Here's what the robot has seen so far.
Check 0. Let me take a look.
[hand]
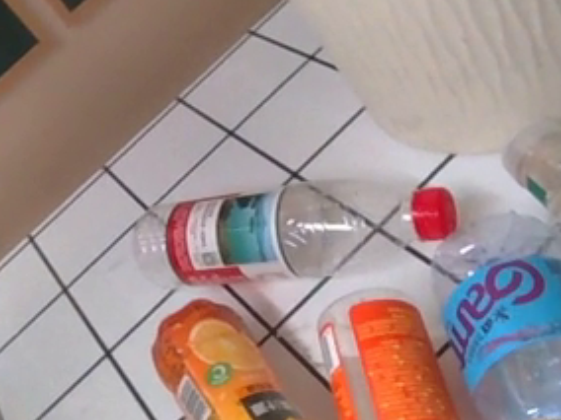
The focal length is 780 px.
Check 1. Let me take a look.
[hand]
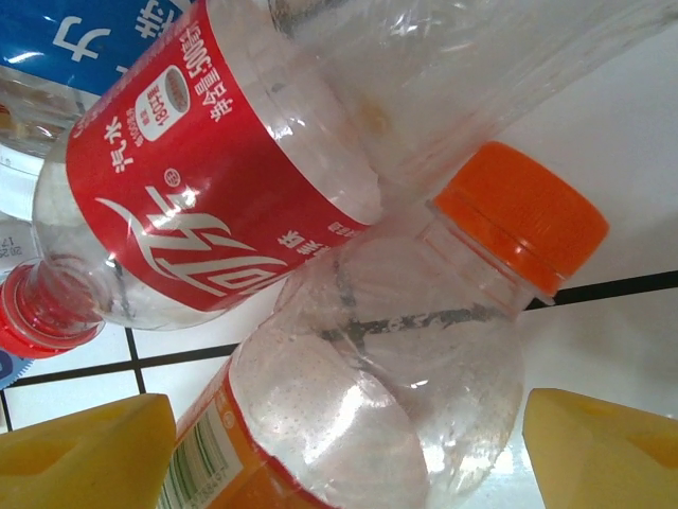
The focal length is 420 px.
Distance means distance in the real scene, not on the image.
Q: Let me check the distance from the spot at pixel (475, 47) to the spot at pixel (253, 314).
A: My estimate is 10.7 cm.
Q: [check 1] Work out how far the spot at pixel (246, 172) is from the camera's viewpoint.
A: About 7.4 cm.
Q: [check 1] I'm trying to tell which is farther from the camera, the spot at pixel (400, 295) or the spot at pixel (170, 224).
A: Probably the spot at pixel (400, 295).
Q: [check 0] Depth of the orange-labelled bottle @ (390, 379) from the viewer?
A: I'd estimate 39.9 cm.
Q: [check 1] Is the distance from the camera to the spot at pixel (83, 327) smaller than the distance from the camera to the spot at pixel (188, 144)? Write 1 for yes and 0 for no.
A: 0
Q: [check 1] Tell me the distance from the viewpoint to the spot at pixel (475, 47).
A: 11.2 cm, roughly.
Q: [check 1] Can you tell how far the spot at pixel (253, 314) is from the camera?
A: It's 14.6 cm away.
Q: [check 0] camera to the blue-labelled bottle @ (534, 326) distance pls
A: Somewhere near 37.3 cm.
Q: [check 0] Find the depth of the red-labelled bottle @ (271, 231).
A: That's 50.7 cm.
